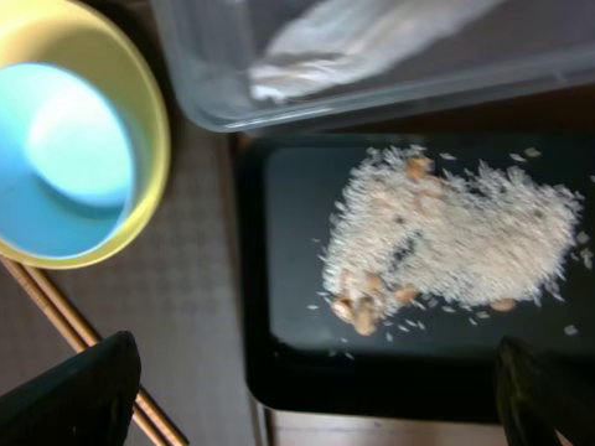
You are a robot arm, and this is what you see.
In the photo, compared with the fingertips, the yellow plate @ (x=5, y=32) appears higher.
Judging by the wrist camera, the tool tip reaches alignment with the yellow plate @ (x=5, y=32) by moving up.
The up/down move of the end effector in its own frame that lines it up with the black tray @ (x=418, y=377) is 0.16 m down.
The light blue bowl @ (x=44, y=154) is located 0.29 m from the end effector's fingertips.
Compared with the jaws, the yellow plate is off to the left.
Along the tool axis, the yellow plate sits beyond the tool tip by 0.23 m.
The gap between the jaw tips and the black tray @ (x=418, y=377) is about 0.23 m.
